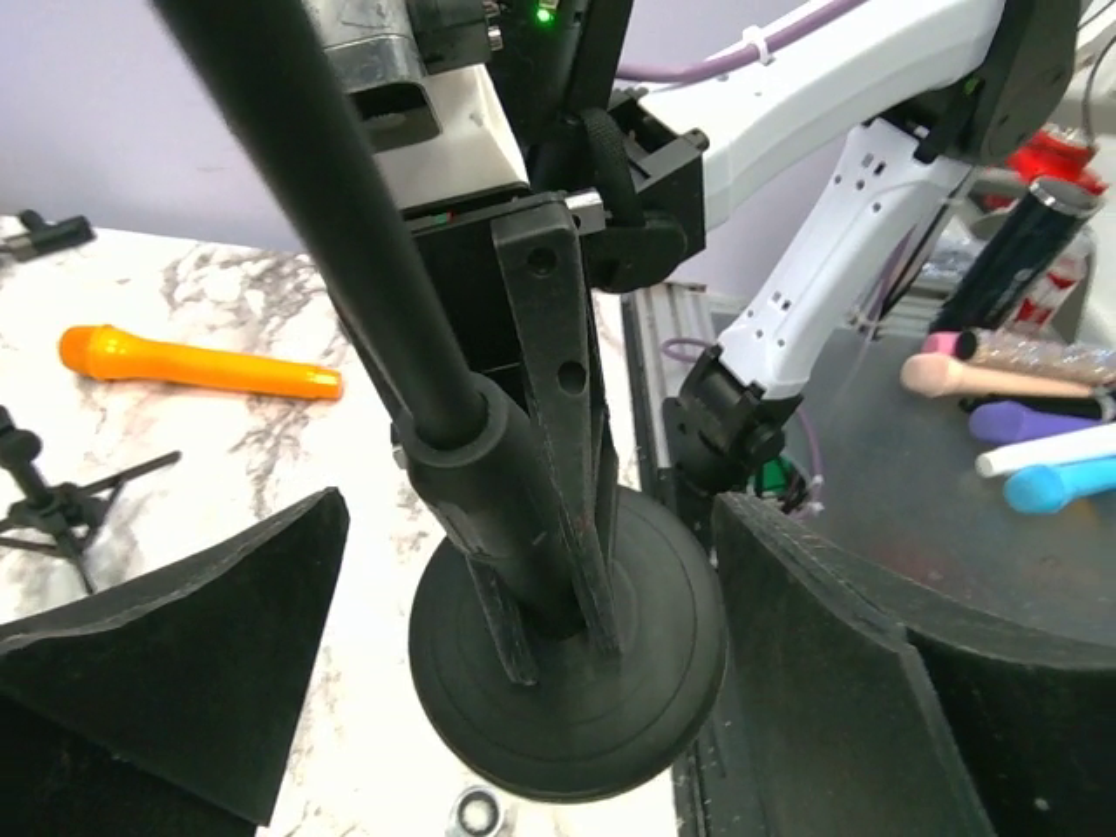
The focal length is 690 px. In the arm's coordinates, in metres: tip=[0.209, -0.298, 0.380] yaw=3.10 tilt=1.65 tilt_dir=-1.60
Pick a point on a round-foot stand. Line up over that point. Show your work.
Round-foot stand: pixel (579, 736)
Where the gripper would land: (518, 590)
Offset right in the image: about 0.026 m
Offset up in the image: about -0.013 m
Image right, in the arm's axes = (cos(yaw), sin(yaw)) = (cos(3.10), sin(3.10)) = (-0.999, 0.042)
Image up, in the arm's axes = (-sin(yaw), cos(yaw)) = (-0.042, -0.999)
Move = offset right * image right + offset up * image up = 0.026 * (-0.999, 0.042) + (-0.013) * (-0.042, -0.999) = (-0.025, 0.014) m
Target = tip + move = (0.209, -0.298) + (-0.025, 0.014) = (0.184, -0.284) m
Length of the move = sqrt((-0.025)^2 + 0.014^2) = 0.029 m
Lined up before the move (within 0.02 m)? 0.029 >= 0.02, so no
